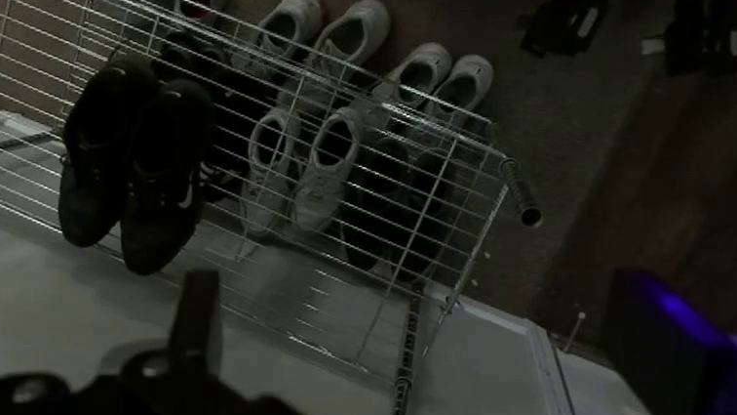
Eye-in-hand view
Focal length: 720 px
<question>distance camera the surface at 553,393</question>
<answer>I'd say 1.43 m.</answer>
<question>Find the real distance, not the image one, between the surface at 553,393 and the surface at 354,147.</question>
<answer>Roughly 0.62 m in a straight line.</answer>
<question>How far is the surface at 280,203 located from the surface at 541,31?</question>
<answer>Roughly 1.08 m.</answer>
